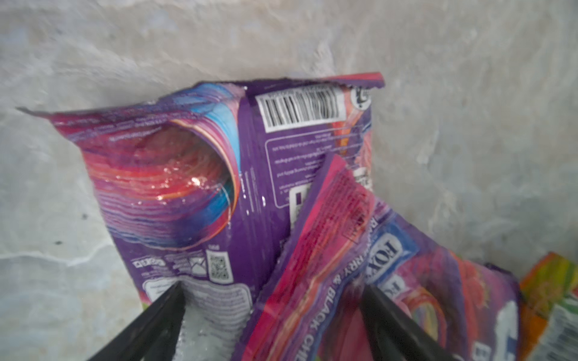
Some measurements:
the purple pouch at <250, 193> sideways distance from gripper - left: 0.4 inches
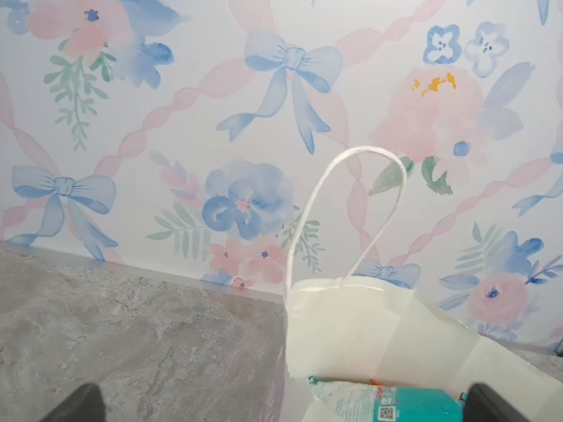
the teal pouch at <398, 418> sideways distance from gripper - right: 3.0 inches
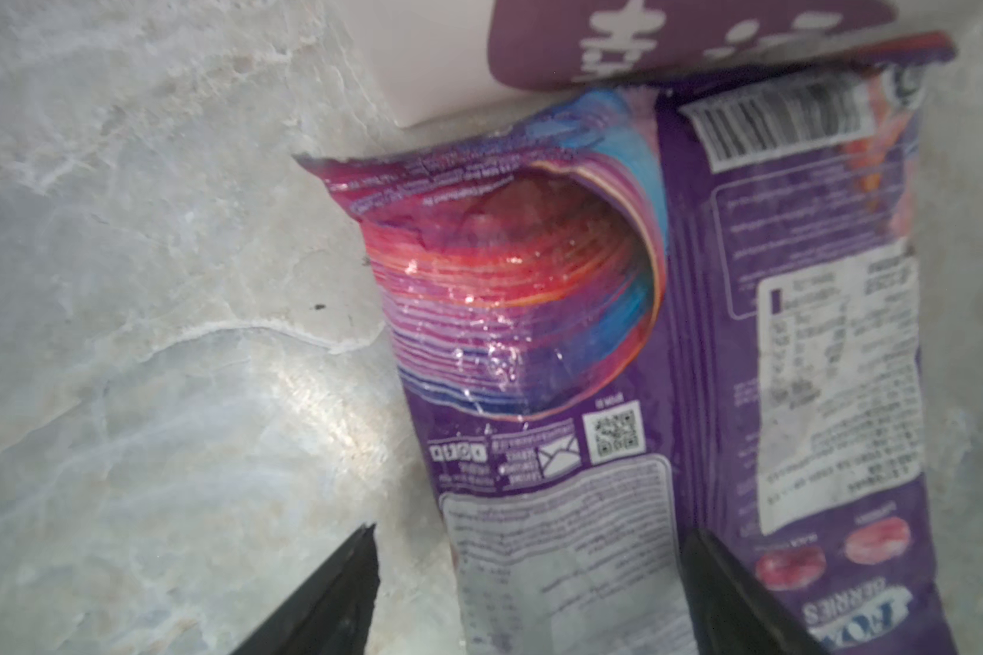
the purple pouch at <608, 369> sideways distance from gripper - right: 0.6 inches
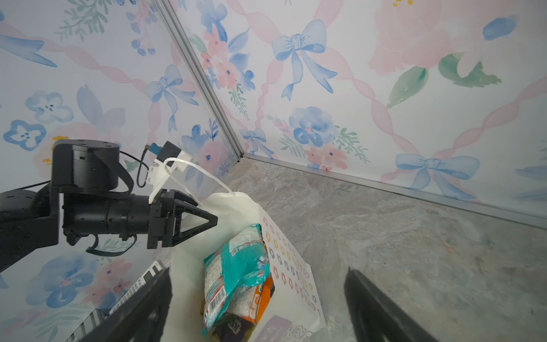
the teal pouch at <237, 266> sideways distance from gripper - left: 1.6 inches
